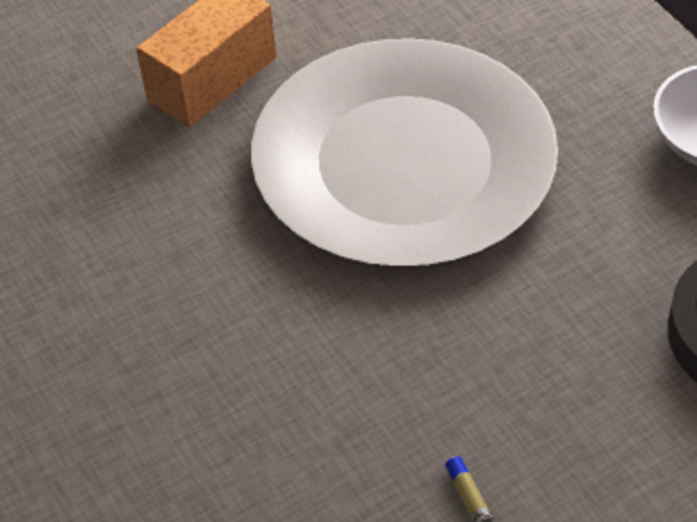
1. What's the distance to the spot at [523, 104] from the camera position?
1024 millimetres
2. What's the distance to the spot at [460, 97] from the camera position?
1041 millimetres
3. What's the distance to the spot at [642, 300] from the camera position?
935 millimetres
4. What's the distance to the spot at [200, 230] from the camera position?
986 millimetres
